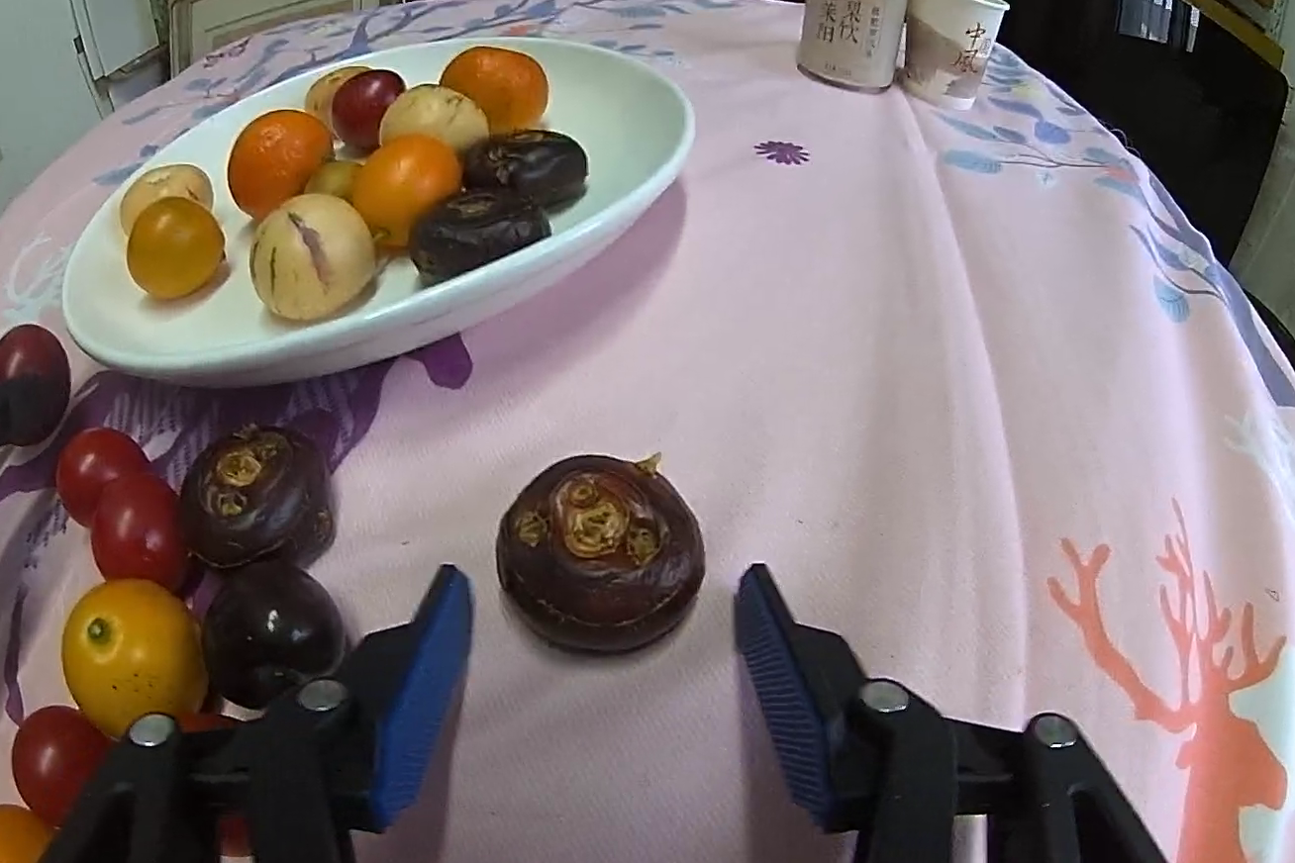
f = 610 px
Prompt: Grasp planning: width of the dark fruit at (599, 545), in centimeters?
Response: Around 4.0 centimeters, I'd say.

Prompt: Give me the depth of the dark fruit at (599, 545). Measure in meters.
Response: Roughly 0.111 meters from the viewpoint.

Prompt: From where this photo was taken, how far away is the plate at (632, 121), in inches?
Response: 8.9 inches or so.

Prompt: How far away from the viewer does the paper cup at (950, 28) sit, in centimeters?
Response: Estimated at 27.3 centimeters.

